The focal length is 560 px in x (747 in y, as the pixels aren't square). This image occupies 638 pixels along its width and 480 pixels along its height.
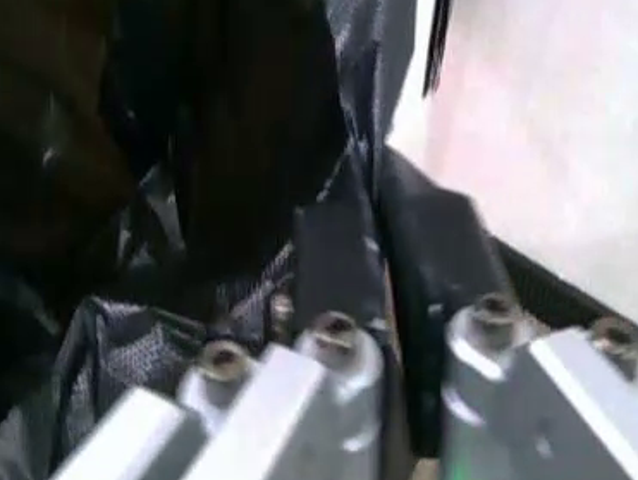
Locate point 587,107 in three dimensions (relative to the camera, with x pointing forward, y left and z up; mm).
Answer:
(460, -222, 83)

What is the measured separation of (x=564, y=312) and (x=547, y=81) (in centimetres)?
19.4

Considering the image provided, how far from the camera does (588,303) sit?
0.550 meters

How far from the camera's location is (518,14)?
0.447 meters

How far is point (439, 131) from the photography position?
541 mm

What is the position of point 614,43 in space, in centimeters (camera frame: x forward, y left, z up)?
(42.5, -22.8, 11.4)

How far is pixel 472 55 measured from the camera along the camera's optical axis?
486 mm

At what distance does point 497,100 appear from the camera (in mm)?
495

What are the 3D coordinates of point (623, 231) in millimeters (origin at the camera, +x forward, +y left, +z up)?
(503, -272, 6)

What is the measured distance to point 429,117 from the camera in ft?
1.763

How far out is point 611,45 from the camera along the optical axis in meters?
0.427

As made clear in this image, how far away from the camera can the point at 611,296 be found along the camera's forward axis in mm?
542

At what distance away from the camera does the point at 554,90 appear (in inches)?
18.33
